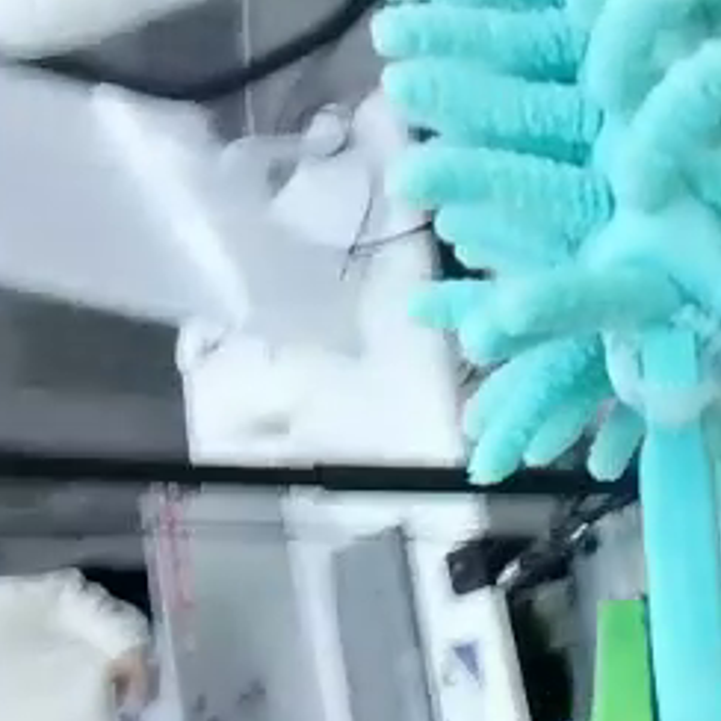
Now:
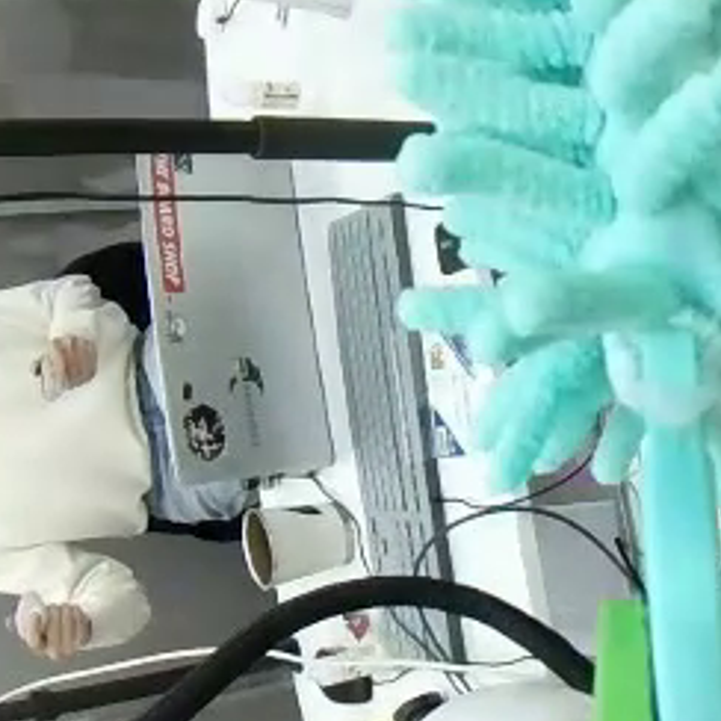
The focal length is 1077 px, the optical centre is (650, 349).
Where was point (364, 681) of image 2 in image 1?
out of view
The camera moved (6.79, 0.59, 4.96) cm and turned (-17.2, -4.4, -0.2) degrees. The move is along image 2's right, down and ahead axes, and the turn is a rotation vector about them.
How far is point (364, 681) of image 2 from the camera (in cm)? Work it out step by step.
In image 1: out of view, so can't triangulate
Depth by eye ~ 101.0 cm
